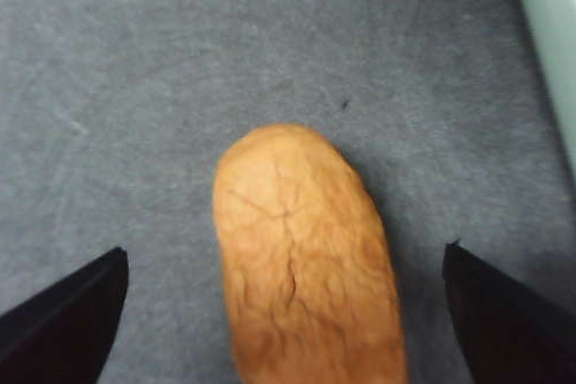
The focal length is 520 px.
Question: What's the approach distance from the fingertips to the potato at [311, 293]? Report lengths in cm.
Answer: 1.1 cm

